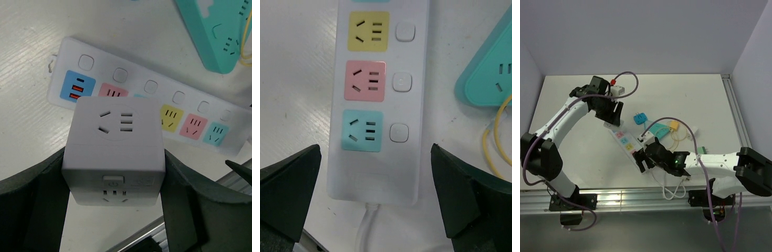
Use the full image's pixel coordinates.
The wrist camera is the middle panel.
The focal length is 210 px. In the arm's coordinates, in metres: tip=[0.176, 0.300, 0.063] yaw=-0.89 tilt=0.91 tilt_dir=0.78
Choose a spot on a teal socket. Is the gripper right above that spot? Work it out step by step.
Teal socket: at (362, 131)
Going straight down, the gripper lands at: (378, 148)
Gap right in the picture ≈ -0.014 m
Gap up in the picture ≈ 0.014 m
Picture right, in the arm's axes = (cos(yaw), sin(yaw)) = (cos(-0.89), sin(-0.89)) = (0.629, -0.777)
Picture up, in the arm's axes = (-sin(yaw), cos(yaw)) = (0.777, 0.629)
Move = gap right * picture right + gap up * picture up = -0.014 * (0.629, -0.777) + 0.014 * (0.777, 0.629) = (0.002, 0.020) m
New position = tip + move = (0.176, 0.300) + (0.002, 0.020) = (0.178, 0.320) m
Distance to move = sqrt(0.002^2 + 0.020^2) = 0.02010 m
Lined up (within 0.02 m)? 0.02010 >= 0.02, so no
